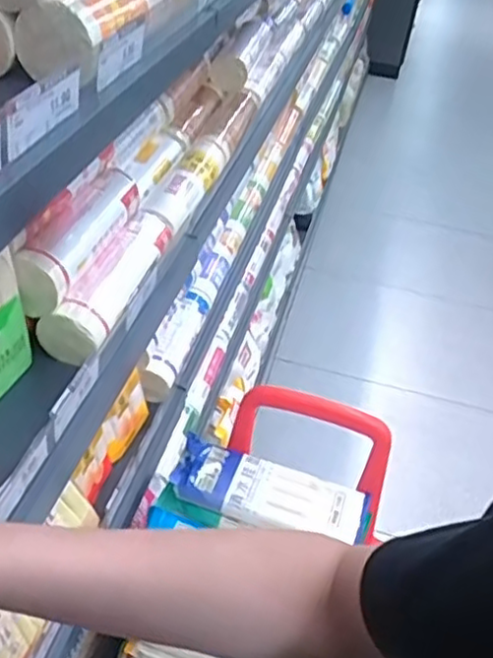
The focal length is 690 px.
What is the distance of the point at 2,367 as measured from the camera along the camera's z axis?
2.274 ft

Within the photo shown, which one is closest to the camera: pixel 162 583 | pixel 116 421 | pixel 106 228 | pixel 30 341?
pixel 162 583

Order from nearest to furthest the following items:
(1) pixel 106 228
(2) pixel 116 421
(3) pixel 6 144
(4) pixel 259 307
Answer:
1. (3) pixel 6 144
2. (1) pixel 106 228
3. (2) pixel 116 421
4. (4) pixel 259 307

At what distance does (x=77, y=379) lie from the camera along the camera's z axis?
27.04 inches

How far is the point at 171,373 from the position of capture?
1162 millimetres

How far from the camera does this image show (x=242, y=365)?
1.963 metres

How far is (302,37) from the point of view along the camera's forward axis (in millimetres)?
1718

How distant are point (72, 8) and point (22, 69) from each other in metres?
0.068

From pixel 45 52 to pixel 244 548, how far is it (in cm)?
40.8

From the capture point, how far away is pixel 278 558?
1.316 feet

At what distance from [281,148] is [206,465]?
1218 mm

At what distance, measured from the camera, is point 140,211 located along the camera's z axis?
892 mm

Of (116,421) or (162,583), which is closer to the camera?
(162,583)

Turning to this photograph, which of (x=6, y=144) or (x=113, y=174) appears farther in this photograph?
(x=113, y=174)

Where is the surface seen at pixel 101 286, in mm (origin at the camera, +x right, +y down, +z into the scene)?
(-168, -49, 792)

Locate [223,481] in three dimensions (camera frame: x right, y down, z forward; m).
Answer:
(-0.034, 0.226, 1.014)

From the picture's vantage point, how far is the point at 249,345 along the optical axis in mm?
2040

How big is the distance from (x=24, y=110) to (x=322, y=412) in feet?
2.216

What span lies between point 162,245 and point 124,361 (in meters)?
0.196

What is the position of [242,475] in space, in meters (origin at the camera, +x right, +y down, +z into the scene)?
(-0.006, 0.218, 1.019)

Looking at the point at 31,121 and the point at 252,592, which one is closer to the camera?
the point at 252,592

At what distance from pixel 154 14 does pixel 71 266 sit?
0.272 meters

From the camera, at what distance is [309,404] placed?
1.020 meters
